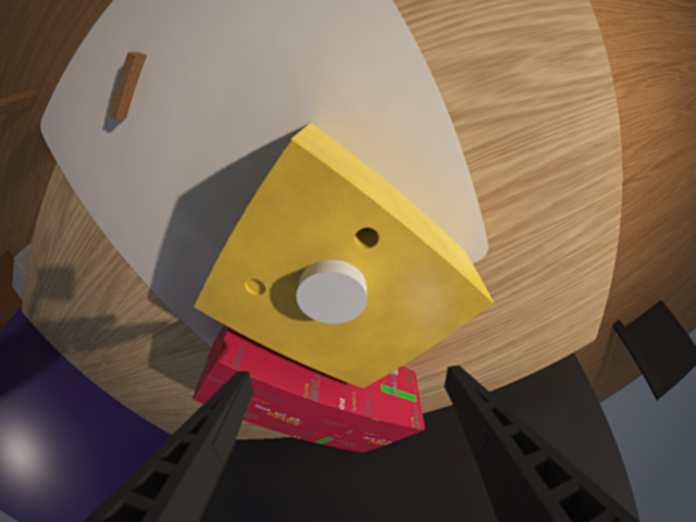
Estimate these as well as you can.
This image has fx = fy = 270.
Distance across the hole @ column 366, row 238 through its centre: 1.3 cm
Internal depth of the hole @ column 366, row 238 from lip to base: 2.0 cm
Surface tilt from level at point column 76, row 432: 90 degrees
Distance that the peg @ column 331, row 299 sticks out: 1.1 cm
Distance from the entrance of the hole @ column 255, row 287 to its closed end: 0.3 cm
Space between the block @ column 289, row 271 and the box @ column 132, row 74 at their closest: 13.8 cm
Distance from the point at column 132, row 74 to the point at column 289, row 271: 19.2 cm
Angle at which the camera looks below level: 55 degrees
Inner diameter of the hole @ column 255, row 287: 1.4 cm
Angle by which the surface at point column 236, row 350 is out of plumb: 0 degrees
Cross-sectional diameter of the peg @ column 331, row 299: 4.0 cm
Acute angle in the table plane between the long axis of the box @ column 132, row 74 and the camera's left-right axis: 56 degrees
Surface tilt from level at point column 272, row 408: 0 degrees
